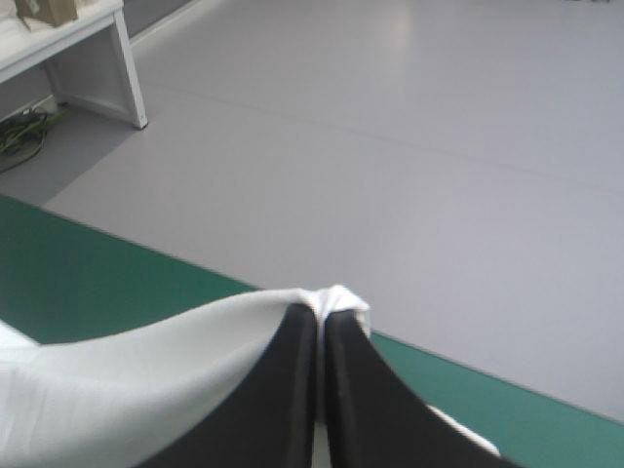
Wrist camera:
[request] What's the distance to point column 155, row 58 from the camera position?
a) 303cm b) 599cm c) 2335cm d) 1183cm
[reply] a
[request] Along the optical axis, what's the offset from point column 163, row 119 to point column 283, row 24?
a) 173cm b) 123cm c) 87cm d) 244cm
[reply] c
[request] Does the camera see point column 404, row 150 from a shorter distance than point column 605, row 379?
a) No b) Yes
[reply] a
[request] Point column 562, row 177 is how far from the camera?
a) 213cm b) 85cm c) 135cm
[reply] a
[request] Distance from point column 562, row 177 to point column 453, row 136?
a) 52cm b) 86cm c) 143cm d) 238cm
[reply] a
